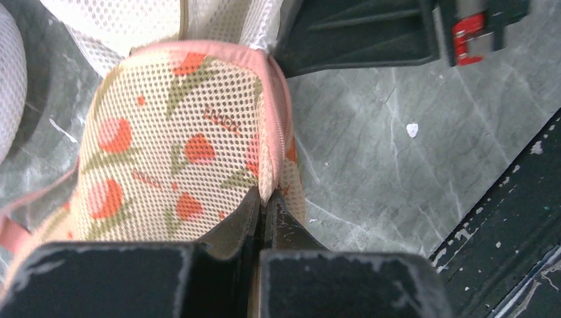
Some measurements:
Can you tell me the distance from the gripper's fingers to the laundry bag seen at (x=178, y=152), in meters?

Roughly 0.061 m

